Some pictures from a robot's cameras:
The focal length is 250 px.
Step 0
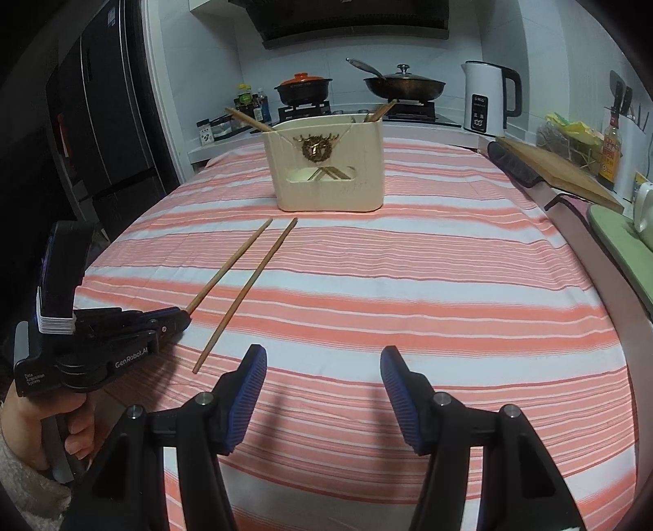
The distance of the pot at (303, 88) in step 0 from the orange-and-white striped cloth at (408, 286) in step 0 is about 37.2 inches.
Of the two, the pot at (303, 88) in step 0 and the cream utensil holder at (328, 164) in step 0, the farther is the pot.
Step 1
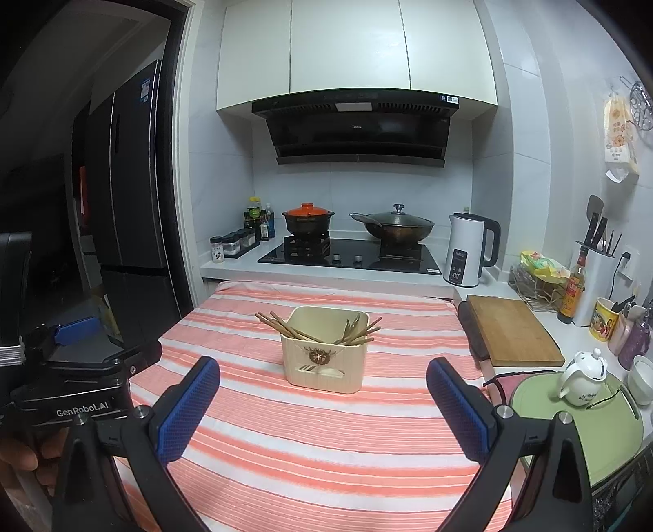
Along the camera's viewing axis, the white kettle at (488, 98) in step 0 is 17.5 inches out.
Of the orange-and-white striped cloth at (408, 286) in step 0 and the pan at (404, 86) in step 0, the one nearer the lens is the orange-and-white striped cloth.
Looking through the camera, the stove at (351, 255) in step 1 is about 42.8 inches away.
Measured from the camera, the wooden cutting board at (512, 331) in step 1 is 18.8 inches away.
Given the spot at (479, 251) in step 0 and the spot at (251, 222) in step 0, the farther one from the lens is the spot at (251, 222) in step 0.
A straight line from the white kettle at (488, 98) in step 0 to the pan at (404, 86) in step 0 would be 12.0 inches long.
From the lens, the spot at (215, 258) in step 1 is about 41.0 inches away.
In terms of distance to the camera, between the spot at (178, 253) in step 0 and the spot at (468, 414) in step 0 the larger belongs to the spot at (178, 253) in step 0.
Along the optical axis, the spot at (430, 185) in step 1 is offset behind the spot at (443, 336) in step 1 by 22.6 inches.
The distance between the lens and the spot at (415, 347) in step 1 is 23.0 inches.
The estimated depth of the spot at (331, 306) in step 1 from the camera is 31.2 inches.
